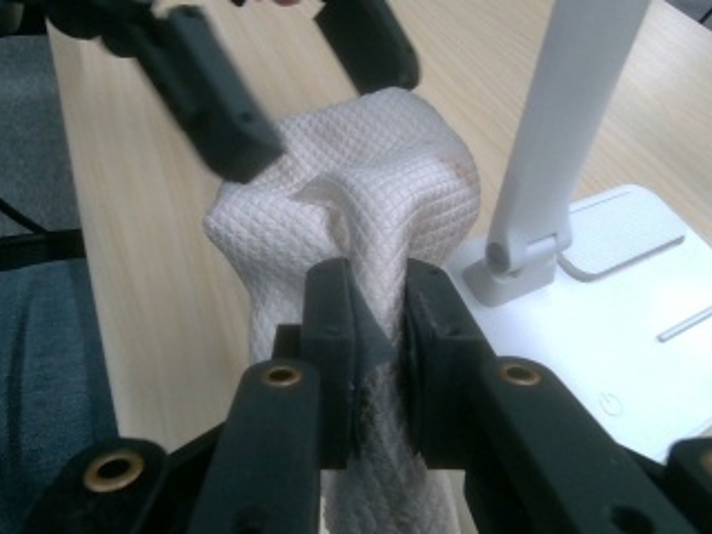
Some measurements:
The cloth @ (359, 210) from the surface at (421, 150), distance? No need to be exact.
roughly 3 centimetres
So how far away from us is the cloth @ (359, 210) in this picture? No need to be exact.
roughly 11 centimetres
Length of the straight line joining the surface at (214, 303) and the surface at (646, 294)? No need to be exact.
roughly 21 centimetres
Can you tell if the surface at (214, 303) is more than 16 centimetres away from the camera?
yes
